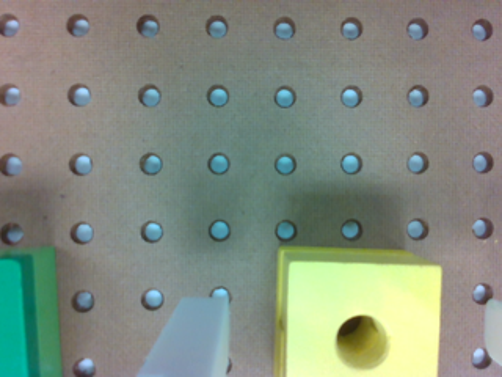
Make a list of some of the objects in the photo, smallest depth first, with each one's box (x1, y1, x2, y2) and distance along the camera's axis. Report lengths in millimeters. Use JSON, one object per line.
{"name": "yellow block with hole", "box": [275, 247, 442, 377], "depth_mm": 153}
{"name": "green block", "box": [0, 248, 63, 377], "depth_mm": 154}

